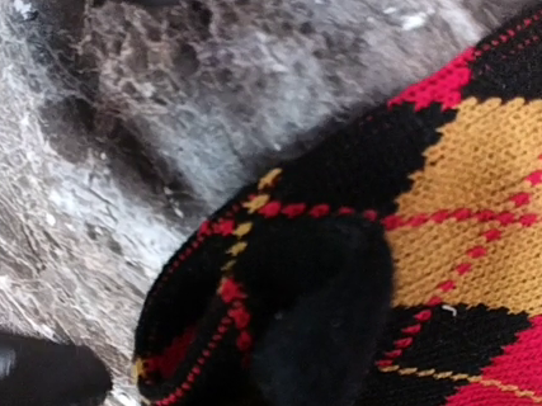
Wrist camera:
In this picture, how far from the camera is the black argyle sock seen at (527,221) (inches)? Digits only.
2.4

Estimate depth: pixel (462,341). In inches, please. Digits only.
2.8

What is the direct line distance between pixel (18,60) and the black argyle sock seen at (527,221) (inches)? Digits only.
4.2

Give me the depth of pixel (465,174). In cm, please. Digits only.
6.2

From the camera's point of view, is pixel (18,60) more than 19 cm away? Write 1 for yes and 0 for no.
0

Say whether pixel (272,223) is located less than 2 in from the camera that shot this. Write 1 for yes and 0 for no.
0

